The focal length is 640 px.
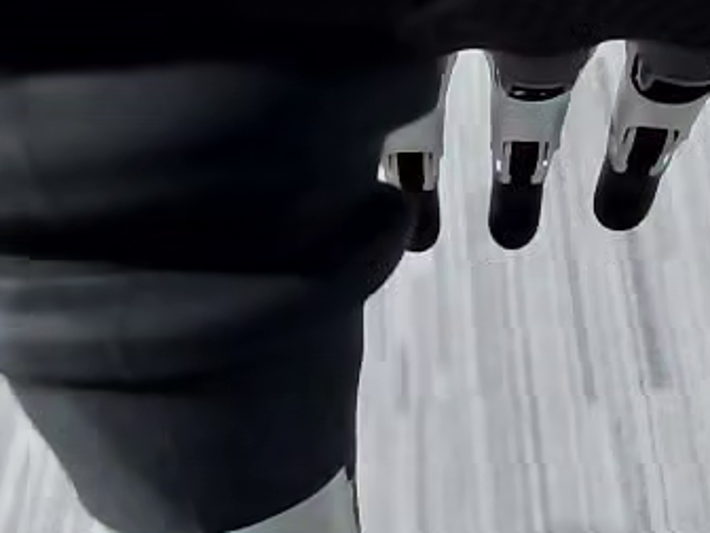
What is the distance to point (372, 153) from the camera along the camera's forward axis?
5.4 centimetres

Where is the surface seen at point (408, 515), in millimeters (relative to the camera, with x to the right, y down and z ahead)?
(64, 303, 744)

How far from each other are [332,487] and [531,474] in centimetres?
65.5

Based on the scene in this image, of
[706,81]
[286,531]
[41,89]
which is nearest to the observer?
[41,89]

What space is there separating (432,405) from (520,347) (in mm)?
137

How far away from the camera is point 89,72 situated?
0.04 meters

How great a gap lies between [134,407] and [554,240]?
76.9 centimetres

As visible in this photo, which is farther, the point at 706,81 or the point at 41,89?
the point at 706,81

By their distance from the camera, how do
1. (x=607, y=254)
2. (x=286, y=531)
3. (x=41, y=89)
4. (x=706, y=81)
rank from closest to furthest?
(x=41, y=89) → (x=286, y=531) → (x=706, y=81) → (x=607, y=254)

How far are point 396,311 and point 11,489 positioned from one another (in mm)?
1163

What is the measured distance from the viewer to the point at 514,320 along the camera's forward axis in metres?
0.77

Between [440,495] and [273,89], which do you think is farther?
[440,495]

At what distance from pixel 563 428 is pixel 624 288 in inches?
6.63

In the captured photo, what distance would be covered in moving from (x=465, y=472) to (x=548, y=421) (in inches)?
4.64

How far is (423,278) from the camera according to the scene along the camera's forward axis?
2.938ft

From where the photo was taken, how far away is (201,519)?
6.0 cm

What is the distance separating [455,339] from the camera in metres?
0.81

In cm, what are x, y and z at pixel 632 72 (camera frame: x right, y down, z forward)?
(4.3, -3.0, 10.3)

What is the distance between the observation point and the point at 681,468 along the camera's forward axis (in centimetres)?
56.2

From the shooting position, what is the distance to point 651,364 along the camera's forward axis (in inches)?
24.68

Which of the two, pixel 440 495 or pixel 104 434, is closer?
pixel 104 434

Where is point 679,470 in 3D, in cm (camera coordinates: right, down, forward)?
(30.9, 19.1, 56.1)

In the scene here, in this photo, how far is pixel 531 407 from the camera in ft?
2.28
